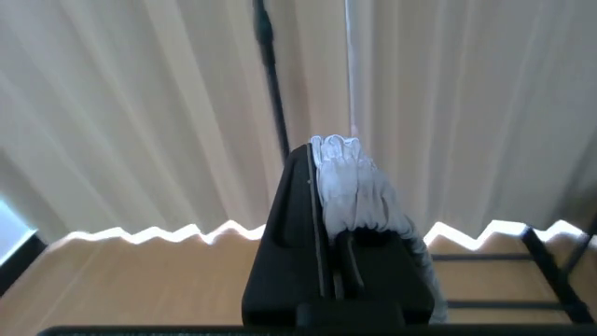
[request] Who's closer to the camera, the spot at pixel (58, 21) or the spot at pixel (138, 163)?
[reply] Measured from the camera, the closer of the spot at pixel (58, 21) and the spot at pixel (138, 163) is the spot at pixel (58, 21).
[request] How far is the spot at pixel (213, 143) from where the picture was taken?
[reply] The spot at pixel (213, 143) lies at roughly 98.0 cm from the camera.
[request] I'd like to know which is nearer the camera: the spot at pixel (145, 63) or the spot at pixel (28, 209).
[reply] In the depth comparison of the spot at pixel (145, 63) and the spot at pixel (28, 209), the closer one is the spot at pixel (145, 63).
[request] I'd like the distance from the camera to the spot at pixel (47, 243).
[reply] Relative to the camera, the spot at pixel (47, 243) sits at a depth of 145.1 cm.
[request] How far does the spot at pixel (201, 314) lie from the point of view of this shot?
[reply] The spot at pixel (201, 314) lies at roughly 105.9 cm from the camera.
